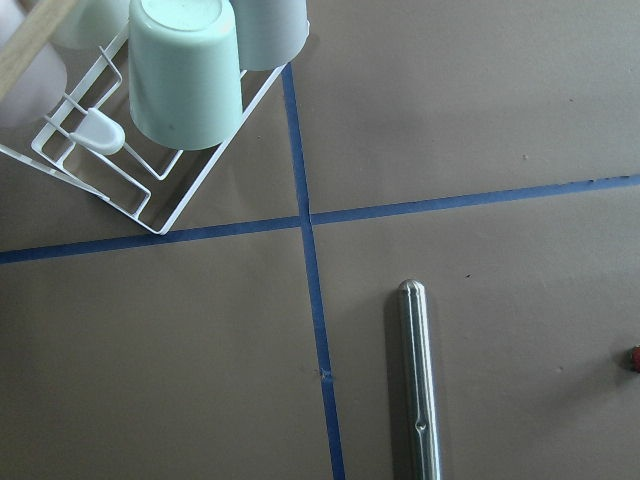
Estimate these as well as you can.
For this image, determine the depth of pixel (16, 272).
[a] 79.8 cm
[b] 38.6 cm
[b]

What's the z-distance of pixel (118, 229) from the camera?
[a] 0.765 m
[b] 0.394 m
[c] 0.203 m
[b]

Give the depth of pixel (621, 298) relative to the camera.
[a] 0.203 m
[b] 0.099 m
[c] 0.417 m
[c]

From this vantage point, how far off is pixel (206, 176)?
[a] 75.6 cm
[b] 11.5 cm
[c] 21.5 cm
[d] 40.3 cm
[d]

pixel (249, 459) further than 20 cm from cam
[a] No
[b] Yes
[b]

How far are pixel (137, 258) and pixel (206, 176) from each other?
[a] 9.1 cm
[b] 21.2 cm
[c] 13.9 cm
[a]

